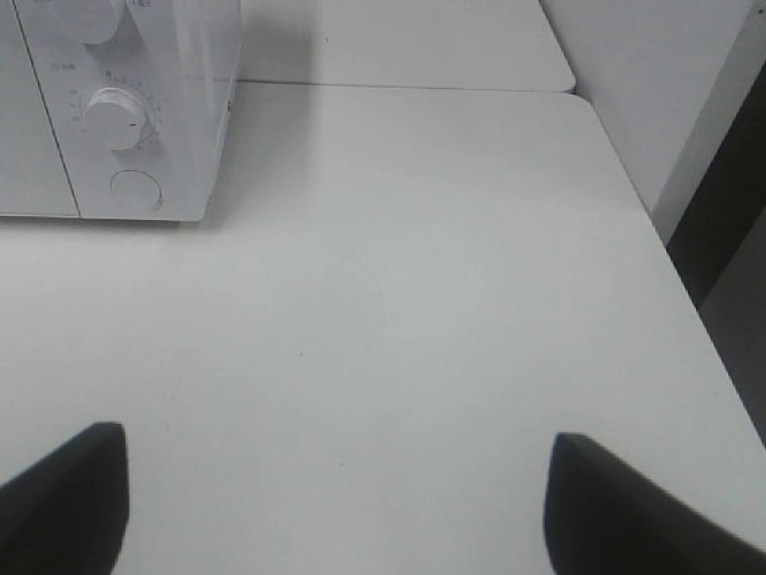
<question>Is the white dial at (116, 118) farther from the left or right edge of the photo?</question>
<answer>right</answer>
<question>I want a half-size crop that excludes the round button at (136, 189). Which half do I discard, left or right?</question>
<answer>left</answer>
